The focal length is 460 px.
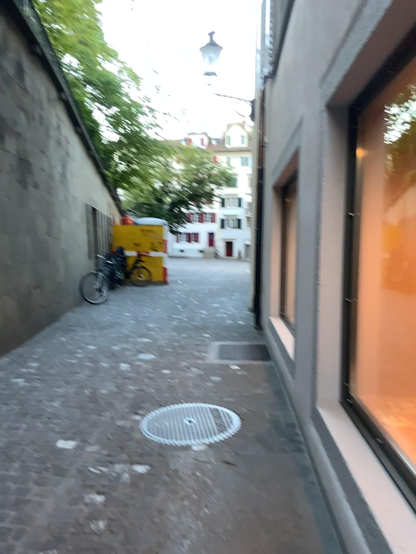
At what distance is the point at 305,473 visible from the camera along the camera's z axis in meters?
2.56

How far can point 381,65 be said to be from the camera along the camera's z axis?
6.87 feet

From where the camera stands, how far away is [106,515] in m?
2.20

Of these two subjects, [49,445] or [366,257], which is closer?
[366,257]

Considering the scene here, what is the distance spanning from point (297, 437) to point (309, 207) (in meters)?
1.50

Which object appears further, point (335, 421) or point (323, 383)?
point (323, 383)

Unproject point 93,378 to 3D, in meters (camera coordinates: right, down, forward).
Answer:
(-1.08, 1.02, 4.36)

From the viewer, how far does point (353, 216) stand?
260 cm

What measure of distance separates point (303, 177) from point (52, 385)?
2793 mm

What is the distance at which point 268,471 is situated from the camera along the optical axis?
2.60 metres

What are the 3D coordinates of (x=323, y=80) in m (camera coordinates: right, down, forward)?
(0.64, -1.06, 2.55)

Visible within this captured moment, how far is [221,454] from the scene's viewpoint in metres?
2.83

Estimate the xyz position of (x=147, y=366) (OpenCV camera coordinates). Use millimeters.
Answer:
(-635, 1007, 4891)

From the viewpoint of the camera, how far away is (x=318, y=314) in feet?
8.79

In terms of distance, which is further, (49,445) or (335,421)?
(49,445)

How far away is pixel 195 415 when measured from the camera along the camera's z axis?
11.4ft

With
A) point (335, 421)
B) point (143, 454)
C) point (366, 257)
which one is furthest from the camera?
point (143, 454)

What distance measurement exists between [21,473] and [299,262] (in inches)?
85.1

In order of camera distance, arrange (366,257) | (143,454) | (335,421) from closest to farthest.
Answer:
1. (335,421)
2. (366,257)
3. (143,454)

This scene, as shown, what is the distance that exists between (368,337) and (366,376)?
23 cm

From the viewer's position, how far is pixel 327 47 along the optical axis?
96.8 inches

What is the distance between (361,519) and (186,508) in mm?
900

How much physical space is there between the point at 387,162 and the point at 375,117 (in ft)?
0.86
